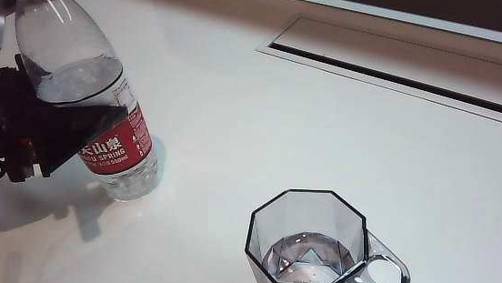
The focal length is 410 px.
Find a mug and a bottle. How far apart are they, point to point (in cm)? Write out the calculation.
Mug: pixel (313, 238), depth ≈ 33.3 cm
Bottle: pixel (73, 65), depth ≈ 32.3 cm
Gap across the image ≈ 23.2 cm
Depth gap = 33.3 - 32.3 = 1.0 cm
Total distance = √(gap across the image² + depth gap²) = √(23.2² + 1.0²) = 23.2 cm
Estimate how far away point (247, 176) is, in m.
0.449
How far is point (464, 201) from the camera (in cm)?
39.9
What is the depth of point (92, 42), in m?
0.323
